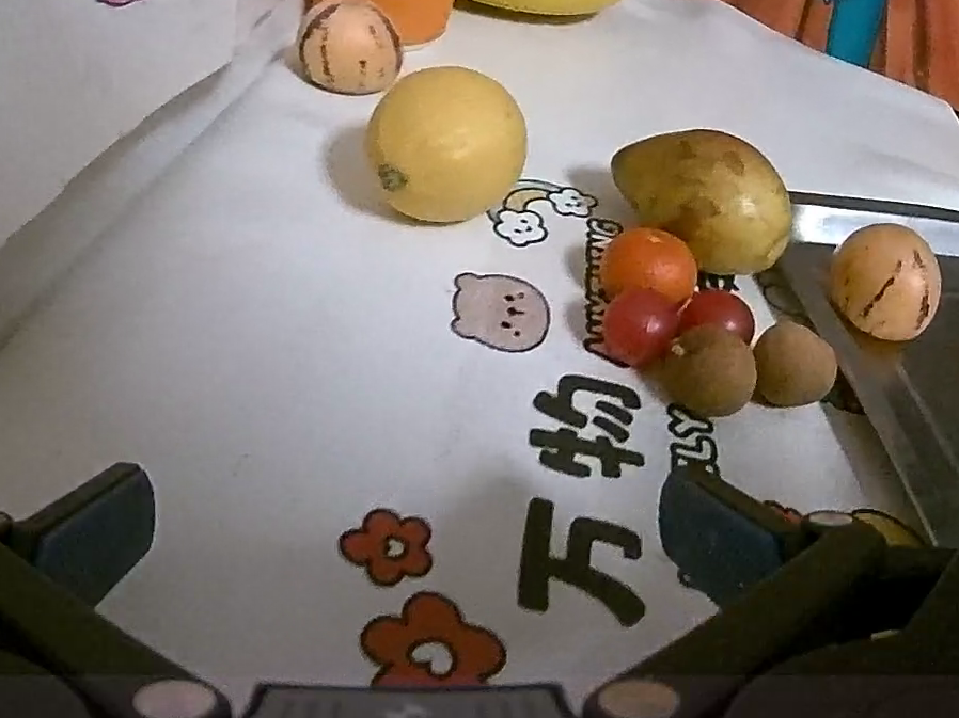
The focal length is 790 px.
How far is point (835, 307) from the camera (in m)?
0.277
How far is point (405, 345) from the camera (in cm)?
23.3
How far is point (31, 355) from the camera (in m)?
0.202
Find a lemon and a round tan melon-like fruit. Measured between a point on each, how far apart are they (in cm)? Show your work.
Lemon: at (443, 139), depth: about 25.6 cm
Round tan melon-like fruit: at (348, 43), depth: about 34.4 cm
Difference in the image plane: about 7.2 cm
Depth difference = 34.4 - 25.6 = 8.8 cm
Straight-line distance = sqrt(difference in the image plane^2 + depth difference^2) = sqrt(7.2^2 + 8.8^2) = 11.4 cm
